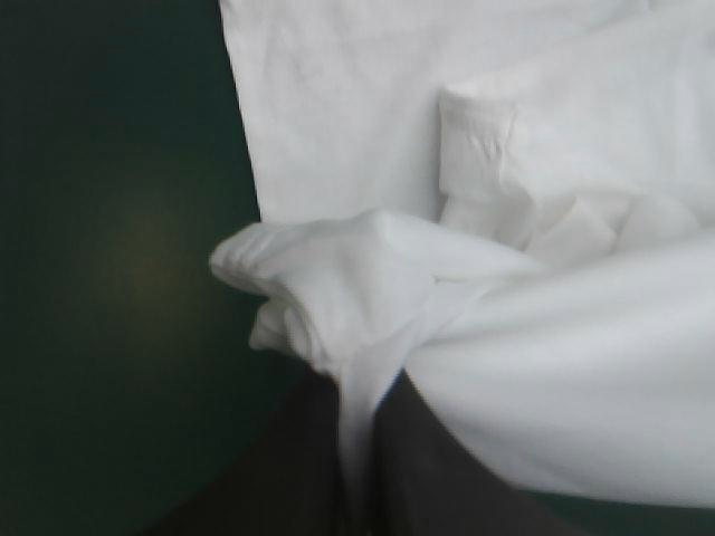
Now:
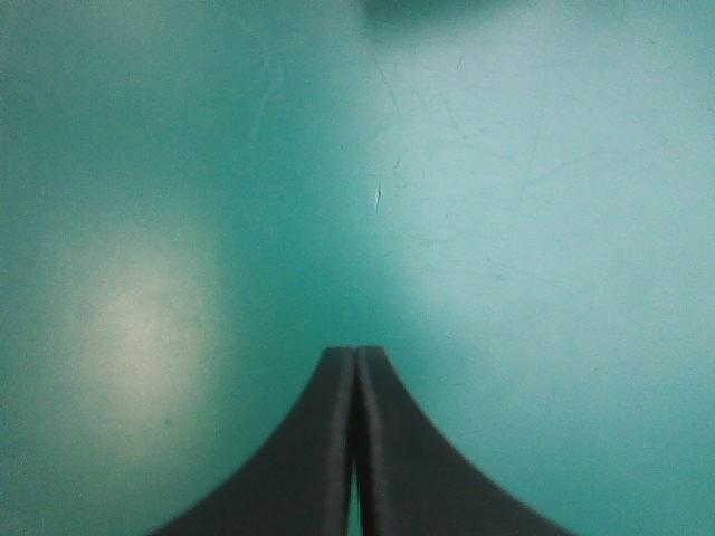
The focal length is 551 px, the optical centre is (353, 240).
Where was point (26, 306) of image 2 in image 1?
out of view
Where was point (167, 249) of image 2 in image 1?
out of view
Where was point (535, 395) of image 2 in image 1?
out of view
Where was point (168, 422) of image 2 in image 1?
out of view
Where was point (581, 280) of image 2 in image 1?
out of view
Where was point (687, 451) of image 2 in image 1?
out of view
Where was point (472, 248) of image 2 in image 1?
out of view
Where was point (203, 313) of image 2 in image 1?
out of view
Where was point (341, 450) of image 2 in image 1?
on the gripper
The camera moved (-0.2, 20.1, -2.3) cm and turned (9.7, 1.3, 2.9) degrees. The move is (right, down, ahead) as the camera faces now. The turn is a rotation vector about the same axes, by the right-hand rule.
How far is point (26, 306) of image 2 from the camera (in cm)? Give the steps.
Same point in image 1: out of view, so can't triangulate
Depth ≈ 24.7 cm
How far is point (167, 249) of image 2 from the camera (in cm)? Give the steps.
Same point in image 1: out of view, so can't triangulate
Depth ≈ 24.7 cm
